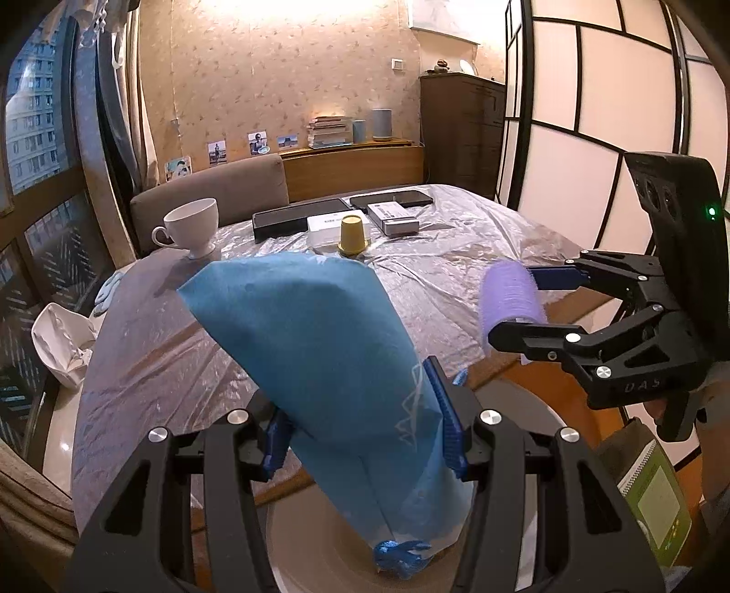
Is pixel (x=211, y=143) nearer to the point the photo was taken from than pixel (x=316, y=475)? no
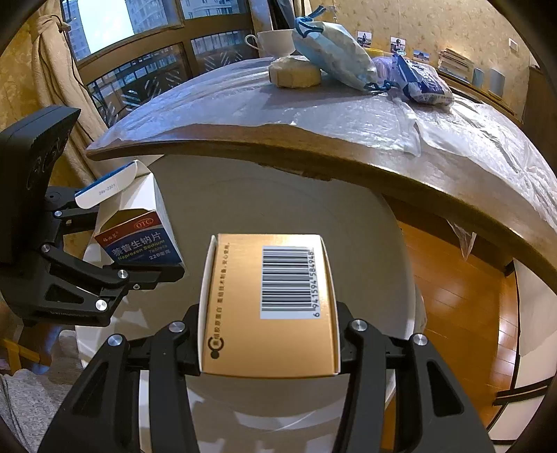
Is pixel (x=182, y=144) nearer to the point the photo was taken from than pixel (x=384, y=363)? no
